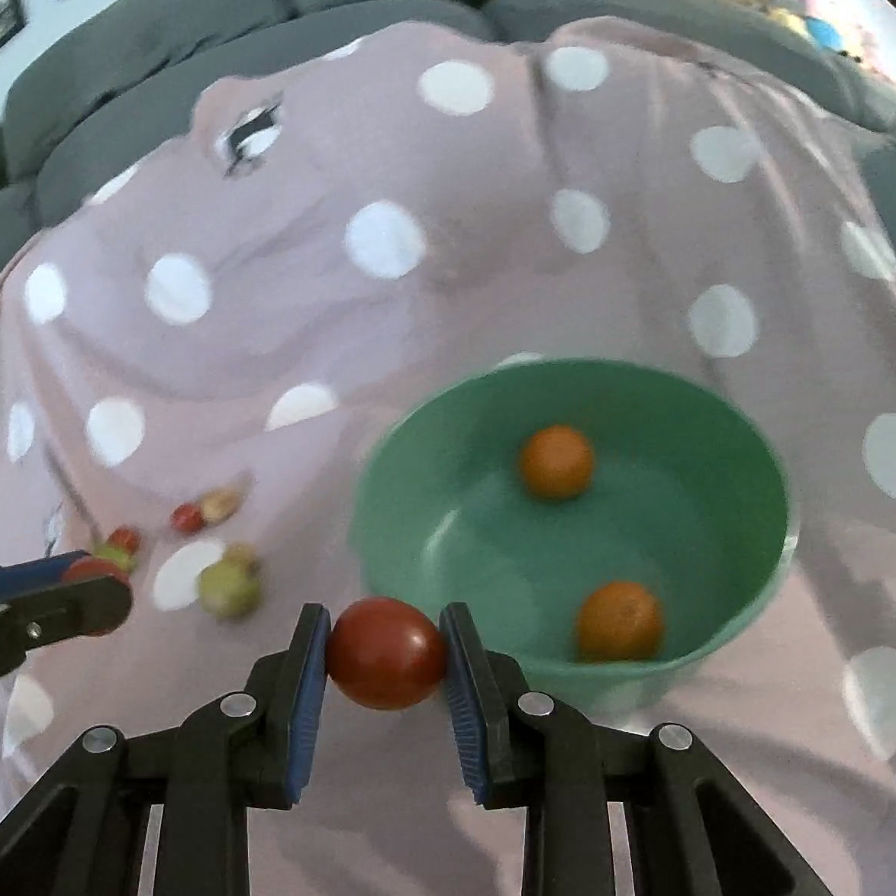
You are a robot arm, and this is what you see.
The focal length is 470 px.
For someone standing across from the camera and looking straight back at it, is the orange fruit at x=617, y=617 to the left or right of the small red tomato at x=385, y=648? Left
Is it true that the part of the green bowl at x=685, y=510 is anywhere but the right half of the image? No
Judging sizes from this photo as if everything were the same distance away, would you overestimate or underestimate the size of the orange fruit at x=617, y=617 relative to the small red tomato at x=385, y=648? Underestimate
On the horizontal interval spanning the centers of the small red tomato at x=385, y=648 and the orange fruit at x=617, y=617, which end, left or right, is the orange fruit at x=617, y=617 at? Right
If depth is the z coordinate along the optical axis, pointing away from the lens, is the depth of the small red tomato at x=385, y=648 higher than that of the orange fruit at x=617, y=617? No
